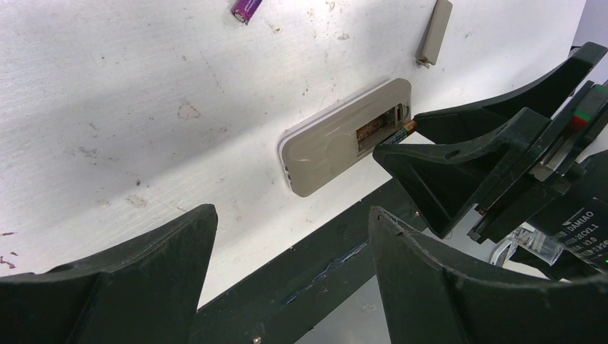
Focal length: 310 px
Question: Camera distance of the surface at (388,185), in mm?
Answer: Roughly 333 mm.

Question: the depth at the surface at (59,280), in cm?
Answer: The surface at (59,280) sits about 5.6 cm away.

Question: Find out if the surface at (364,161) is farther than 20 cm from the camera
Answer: Yep.

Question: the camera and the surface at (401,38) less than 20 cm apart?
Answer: Nope.

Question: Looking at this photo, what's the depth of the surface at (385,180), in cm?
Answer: Its depth is about 32.6 cm.

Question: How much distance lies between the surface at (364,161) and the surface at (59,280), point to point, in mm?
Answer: It's about 260 mm.

